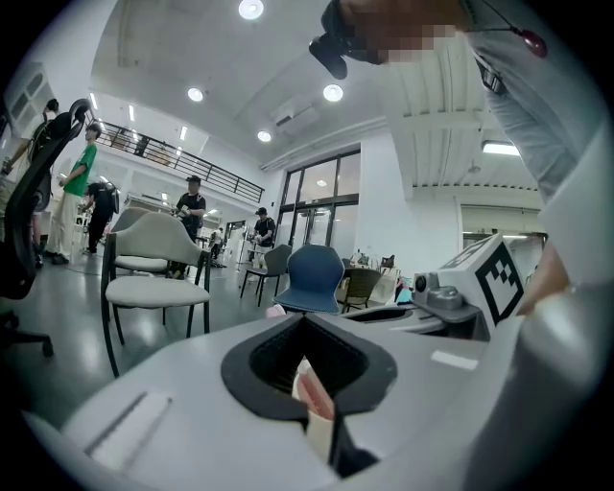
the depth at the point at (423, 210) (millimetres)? Approx. 2640 millimetres.
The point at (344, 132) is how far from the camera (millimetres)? Approx. 3892 millimetres.
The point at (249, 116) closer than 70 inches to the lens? No.
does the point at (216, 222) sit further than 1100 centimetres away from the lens No.
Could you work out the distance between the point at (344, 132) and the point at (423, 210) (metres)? Approx. 3.362 metres.
